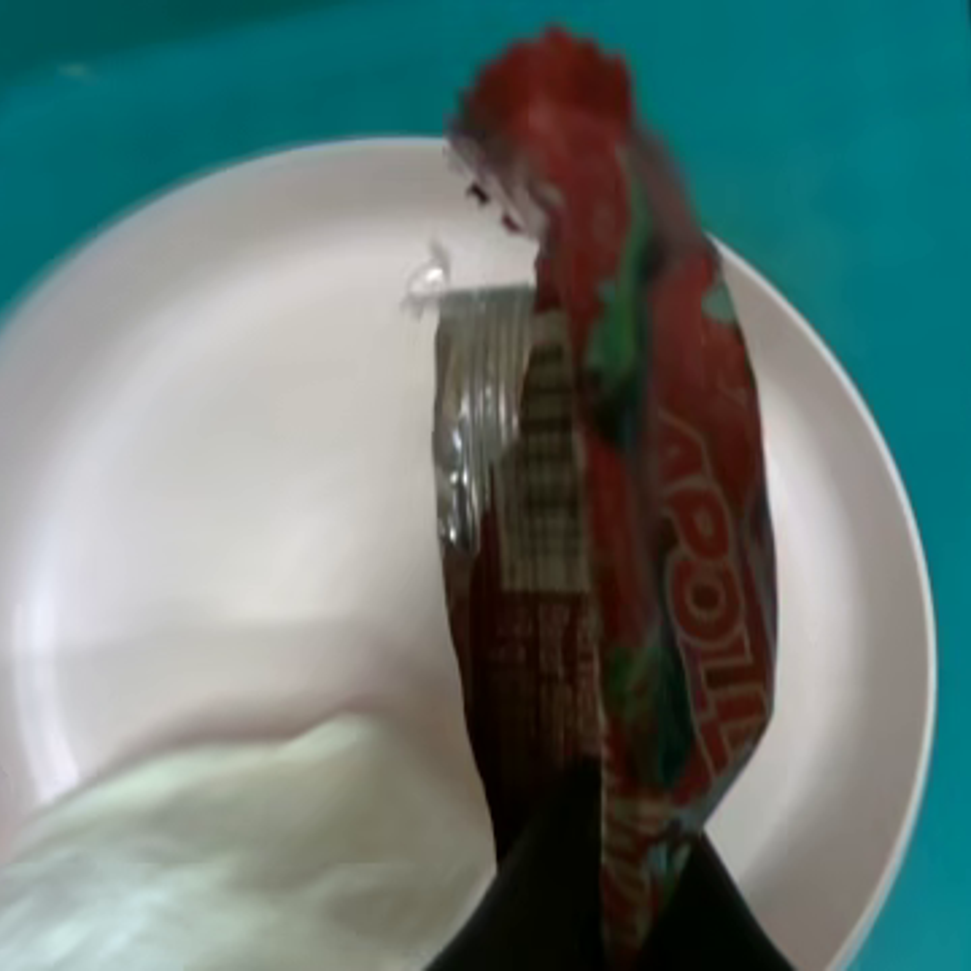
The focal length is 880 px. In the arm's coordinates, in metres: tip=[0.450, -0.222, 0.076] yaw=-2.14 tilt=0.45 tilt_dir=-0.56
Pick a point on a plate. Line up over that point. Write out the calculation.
Plate: pixel (160, 540)
Spot straight below the gripper: (615, 657)
Offset right in the picture ~ -0.086 m
Offset up in the picture ~ 0.022 m
Picture right, in the arm's axes = (cos(yaw), sin(yaw)) = (cos(-2.14), sin(-2.14)) = (-0.539, -0.842)
Picture up, in the arm's axes = (-sin(yaw), cos(yaw)) = (0.842, -0.539)
Move = offset right * picture right + offset up * picture up = -0.086 * (-0.539, -0.842) + 0.022 * (0.842, -0.539) = (0.065, 0.061) m
Goal = tip + move = (0.450, -0.222) + (0.065, 0.061) = (0.515, -0.161) m
Distance to move = sqrt(0.065**2 + 0.061**2) = 0.089 m
Lined up before moving (within 0.02 m)? 0.089 >= 0.02, so no
